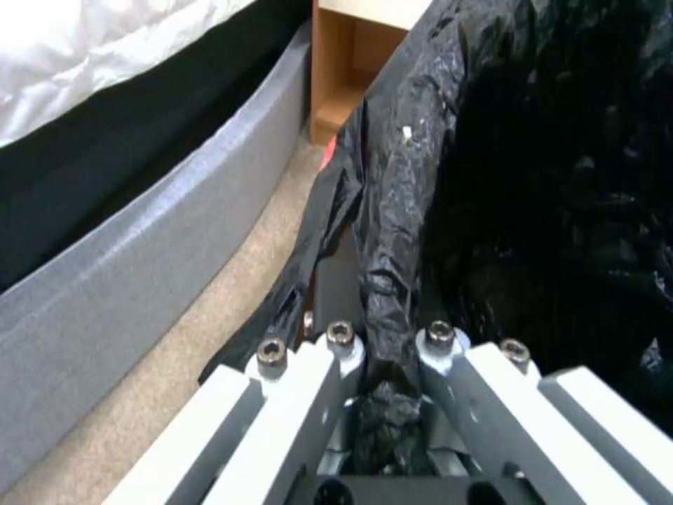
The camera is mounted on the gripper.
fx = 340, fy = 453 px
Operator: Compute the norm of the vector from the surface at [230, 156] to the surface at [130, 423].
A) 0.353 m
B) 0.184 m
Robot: A)
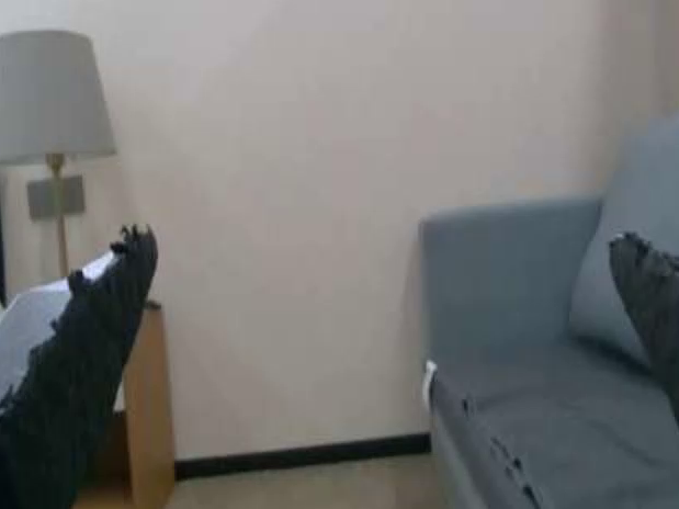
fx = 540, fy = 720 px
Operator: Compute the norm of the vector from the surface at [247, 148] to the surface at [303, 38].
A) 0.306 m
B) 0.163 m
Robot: A)
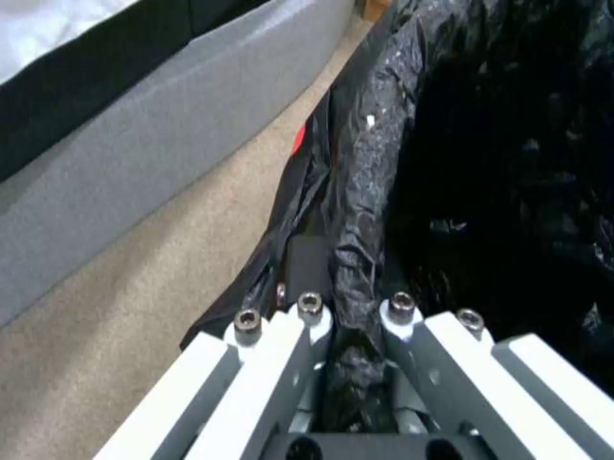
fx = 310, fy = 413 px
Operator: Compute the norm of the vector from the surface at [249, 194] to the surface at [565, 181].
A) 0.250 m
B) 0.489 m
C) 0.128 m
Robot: B)
